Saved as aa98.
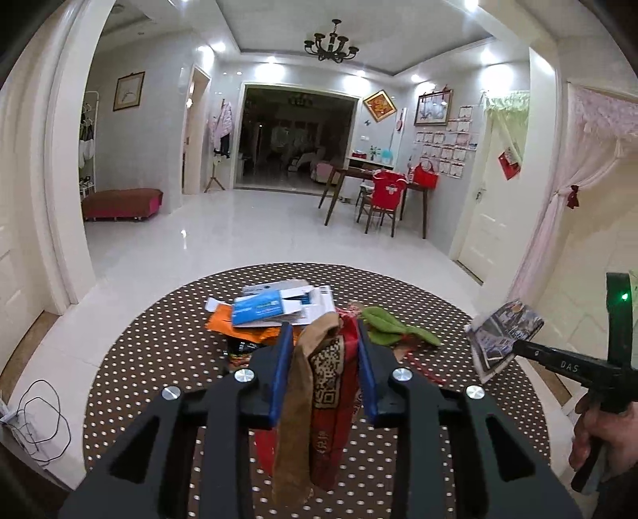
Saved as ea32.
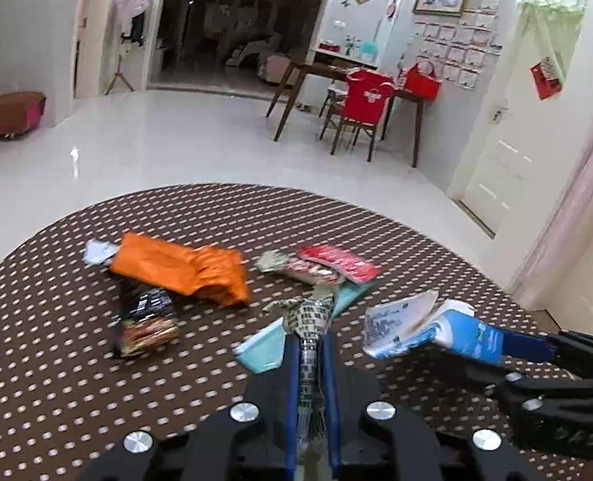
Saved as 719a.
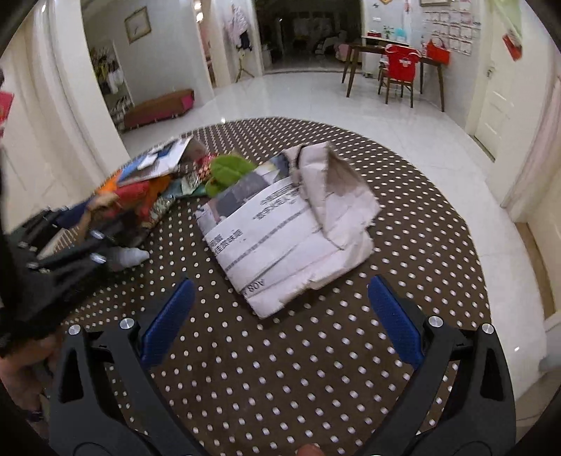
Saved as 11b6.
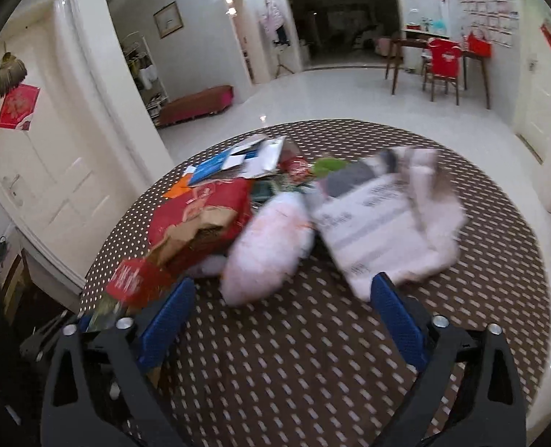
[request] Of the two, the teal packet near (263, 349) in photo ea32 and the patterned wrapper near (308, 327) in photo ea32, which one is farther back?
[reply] The teal packet is further away.
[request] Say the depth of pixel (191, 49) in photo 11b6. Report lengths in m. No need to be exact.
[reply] I'd estimate 2.4m.
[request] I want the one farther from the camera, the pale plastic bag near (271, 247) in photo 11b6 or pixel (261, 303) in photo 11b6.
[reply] The farther one is pixel (261, 303) in photo 11b6.
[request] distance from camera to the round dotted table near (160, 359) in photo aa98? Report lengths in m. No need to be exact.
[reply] About 0.2m from the camera.
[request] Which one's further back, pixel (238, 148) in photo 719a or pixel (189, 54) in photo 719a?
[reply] Probably pixel (189, 54) in photo 719a.
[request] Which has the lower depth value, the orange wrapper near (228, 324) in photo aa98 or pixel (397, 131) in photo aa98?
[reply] Should be the orange wrapper near (228, 324) in photo aa98.
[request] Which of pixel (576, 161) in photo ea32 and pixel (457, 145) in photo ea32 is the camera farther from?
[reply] Pixel (457, 145) in photo ea32 is deeper.
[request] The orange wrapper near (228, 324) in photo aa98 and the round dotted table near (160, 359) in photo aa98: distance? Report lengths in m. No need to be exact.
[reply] My estimate is 0.1m.
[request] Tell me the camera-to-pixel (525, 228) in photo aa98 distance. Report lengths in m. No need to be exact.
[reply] Looks like 1.3m.
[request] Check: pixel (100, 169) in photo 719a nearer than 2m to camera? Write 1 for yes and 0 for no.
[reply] 1
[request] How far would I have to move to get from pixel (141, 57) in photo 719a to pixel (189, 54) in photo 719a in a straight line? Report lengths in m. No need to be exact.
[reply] 0.9m
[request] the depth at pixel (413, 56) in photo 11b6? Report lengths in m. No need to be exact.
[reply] 2.5m or so.
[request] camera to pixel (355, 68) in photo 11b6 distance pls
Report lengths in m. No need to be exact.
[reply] Pixel (355, 68) in photo 11b6 sits about 3.3m away.
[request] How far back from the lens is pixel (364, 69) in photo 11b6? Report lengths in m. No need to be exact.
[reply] 3.2m or so.
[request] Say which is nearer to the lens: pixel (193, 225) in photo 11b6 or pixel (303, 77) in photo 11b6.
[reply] Pixel (193, 225) in photo 11b6 is closer to the camera.
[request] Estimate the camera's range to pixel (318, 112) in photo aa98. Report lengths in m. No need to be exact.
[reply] 4.6m, roughly.
